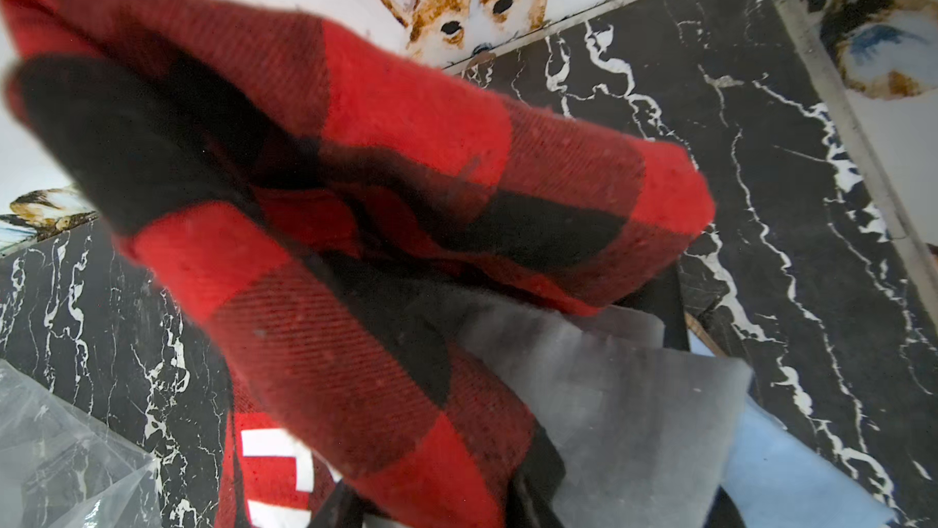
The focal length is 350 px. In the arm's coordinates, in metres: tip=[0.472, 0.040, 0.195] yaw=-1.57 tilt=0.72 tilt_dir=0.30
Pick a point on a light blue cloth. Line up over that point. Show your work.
Light blue cloth: at (811, 513)
Spot straight below the gripper: (495, 423)
Offset right in the picture ≈ 0.138 m
Offset up in the picture ≈ -0.021 m
Picture right, in the arm's axes = (cos(yaw), sin(yaw)) = (cos(-1.57), sin(-1.57)) = (0.001, -1.000)
Picture up, in the arm's axes = (-sin(yaw), cos(yaw)) = (1.000, 0.001)
Move = offset right × picture right + offset up × picture up = 0.138 × (0.001, -1.000) + (-0.021) × (1.000, 0.001) = (-0.021, -0.138) m
Target = tip + move = (0.472, 0.040) + (-0.021, -0.138) = (0.451, -0.098) m
Length of the move = √((-0.021)² + (-0.138)²) = 0.140 m
Lined up to begin with (within 0.02 m)? 0.140 ≥ 0.02, so no
